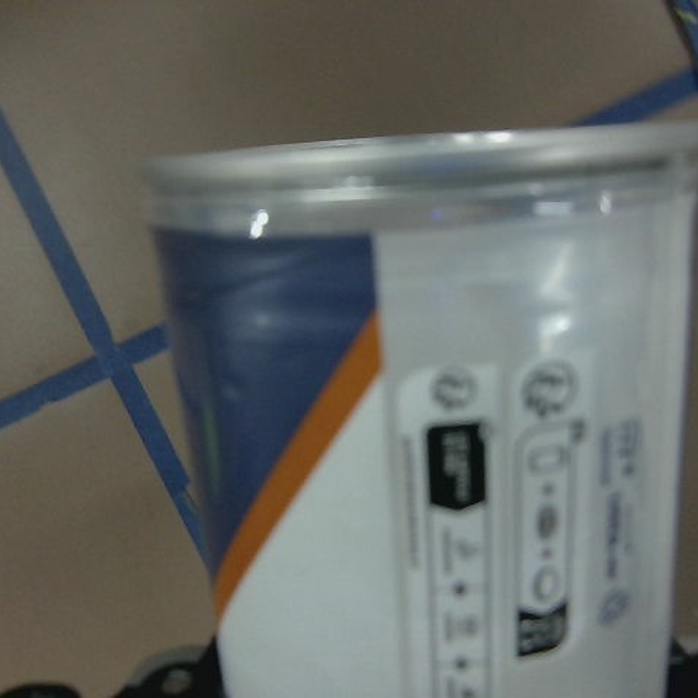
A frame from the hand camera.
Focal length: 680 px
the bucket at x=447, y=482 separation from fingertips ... 7.9cm
